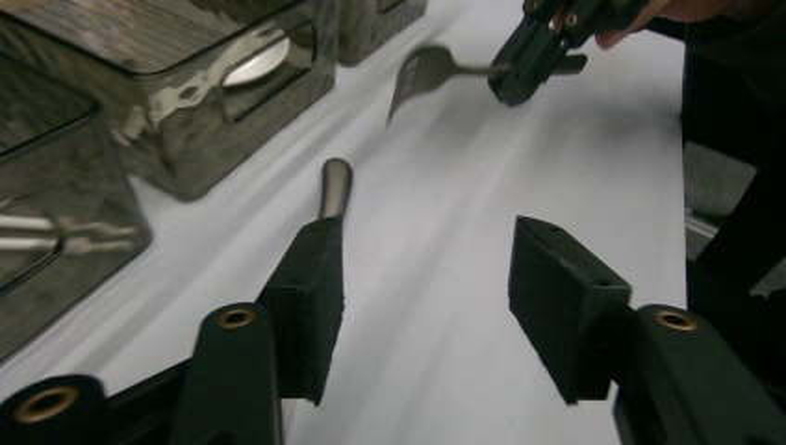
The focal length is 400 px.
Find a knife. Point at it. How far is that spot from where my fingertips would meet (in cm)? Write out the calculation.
Where the fingertips would meet: pixel (427, 249), depth ≈ 11.4 cm
Knife: pixel (334, 186), depth ≈ 23.3 cm
Ahead = object depth − fingertip depth = 23.3 − 11.4 = 11.9 cm
Right of the fingertips ≈ -4.3 cm
Down from the fingertips ≈ -2.8 cm
Total distance = √(ahead² + right² + down²) = √(11.9² + (-4.3)² + (-2.8)²) = 13.0 cm
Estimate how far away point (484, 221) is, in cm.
24.1
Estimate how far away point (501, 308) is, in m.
0.20
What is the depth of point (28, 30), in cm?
17.0
